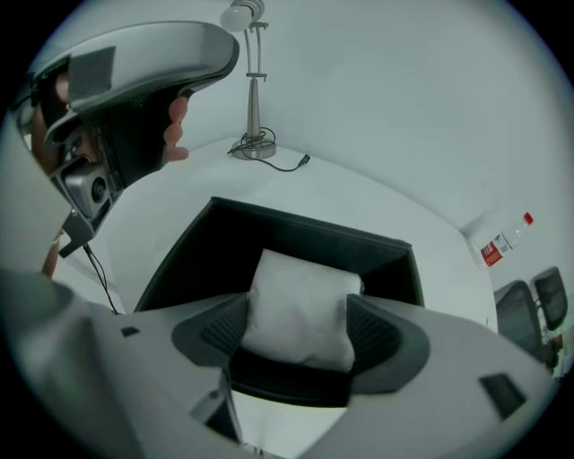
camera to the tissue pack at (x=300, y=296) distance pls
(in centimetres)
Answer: 9.5
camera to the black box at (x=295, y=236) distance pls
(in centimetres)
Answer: 11.7
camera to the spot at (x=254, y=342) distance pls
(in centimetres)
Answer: 7.9
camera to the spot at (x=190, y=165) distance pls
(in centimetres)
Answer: 36.7
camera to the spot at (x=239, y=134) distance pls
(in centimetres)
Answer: 56.6
